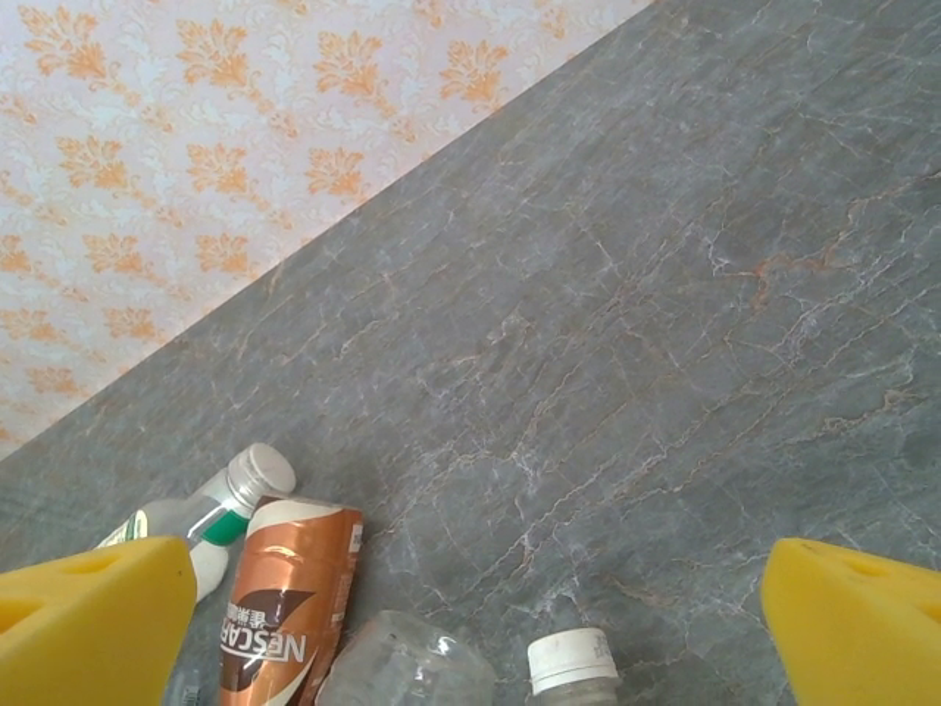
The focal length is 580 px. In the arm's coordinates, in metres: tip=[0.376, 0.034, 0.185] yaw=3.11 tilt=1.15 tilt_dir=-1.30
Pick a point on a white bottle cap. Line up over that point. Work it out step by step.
White bottle cap: pixel (575, 662)
Going straight down, the gripper lands at: (733, 661)
Offset right in the picture: about -0.042 m
Offset up in the picture: about -0.001 m
Picture right, in the arm's axes = (cos(yaw), sin(yaw)) = (cos(3.11), sin(3.11)) = (-1.000, 0.032)
Picture up, in the arm's axes = (-sin(yaw), cos(yaw)) = (-0.032, -1.000)
Move = offset right * picture right + offset up * picture up = -0.042 * (-1.000, 0.032) + (-0.001) * (-0.032, -1.000) = (0.042, 0.000) m
Goal = tip + move = (0.376, 0.034) + (0.042, 0.000) = (0.418, 0.034) m
Length of the move = sqrt(0.042^2 + 0.000^2) = 0.042 m
Lined up before moving (within 0.02 m)? 0.042 >= 0.02, so no
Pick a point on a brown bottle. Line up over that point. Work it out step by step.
Brown bottle: pixel (287, 605)
Going straight down, the gripper lands at: (733, 661)
Offset right in the picture: about -0.185 m
Offset up in the picture: about 0.031 m
Picture right, in the arm's axes = (cos(yaw), sin(yaw)) = (cos(3.11), sin(3.11)) = (-1.000, 0.032)
Picture up, in the arm's axes = (-sin(yaw), cos(yaw)) = (-0.032, -1.000)
Move = offset right * picture right + offset up * picture up = -0.185 * (-1.000, 0.032) + 0.031 * (-0.032, -1.000) = (0.184, -0.037) m
Goal = tip + move = (0.376, 0.034) + (0.184, -0.037) = (0.560, -0.003) m
Length of the move = sqrt(0.184^2 + (-0.037)^2) = 0.188 m
Lined up before moving (within 0.02 m)? 0.188 >= 0.02, so no
